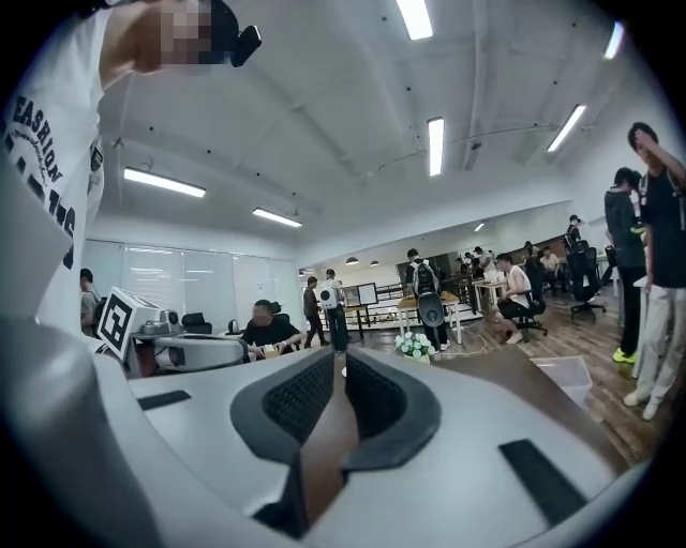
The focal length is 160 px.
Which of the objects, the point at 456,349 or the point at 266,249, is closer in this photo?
the point at 456,349

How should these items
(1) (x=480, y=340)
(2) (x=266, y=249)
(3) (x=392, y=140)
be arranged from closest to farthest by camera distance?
(1) (x=480, y=340), (3) (x=392, y=140), (2) (x=266, y=249)

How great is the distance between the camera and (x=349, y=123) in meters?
2.13

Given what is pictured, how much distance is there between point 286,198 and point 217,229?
179.5 cm

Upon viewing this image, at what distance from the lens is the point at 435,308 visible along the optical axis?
2097 millimetres

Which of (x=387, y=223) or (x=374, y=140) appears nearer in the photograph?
(x=374, y=140)

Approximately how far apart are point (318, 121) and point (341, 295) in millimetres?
3118

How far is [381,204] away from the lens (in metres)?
4.00

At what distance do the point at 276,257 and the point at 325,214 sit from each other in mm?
1967

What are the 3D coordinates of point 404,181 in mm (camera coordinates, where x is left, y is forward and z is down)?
(-1618, 3687, -2304)

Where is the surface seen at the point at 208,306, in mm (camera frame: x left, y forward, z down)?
(2617, 2635, 700)

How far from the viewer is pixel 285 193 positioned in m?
3.59

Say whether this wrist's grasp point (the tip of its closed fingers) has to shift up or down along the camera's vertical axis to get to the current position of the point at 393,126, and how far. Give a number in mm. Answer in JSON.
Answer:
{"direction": "up", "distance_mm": 2581}

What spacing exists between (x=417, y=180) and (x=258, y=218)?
4372 mm

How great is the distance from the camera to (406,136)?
2374mm

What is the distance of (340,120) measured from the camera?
6.740ft

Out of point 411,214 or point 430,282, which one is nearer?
point 430,282

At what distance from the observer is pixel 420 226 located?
3.56m

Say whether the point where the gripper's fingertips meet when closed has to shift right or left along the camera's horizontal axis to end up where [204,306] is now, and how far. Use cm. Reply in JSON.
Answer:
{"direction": "left", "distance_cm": 265.3}

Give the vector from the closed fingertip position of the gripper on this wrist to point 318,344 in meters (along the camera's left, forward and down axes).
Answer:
(0.539, 3.617, 1.722)

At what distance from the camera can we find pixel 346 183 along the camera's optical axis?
3713mm

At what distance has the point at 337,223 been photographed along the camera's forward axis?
4.62 m

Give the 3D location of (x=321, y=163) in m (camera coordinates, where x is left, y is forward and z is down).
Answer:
(0.416, 2.953, -2.220)

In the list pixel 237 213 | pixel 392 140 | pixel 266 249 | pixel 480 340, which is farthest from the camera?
pixel 266 249

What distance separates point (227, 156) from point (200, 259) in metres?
2.05

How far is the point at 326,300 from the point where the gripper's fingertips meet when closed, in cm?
296.9

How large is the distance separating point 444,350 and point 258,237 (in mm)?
4850
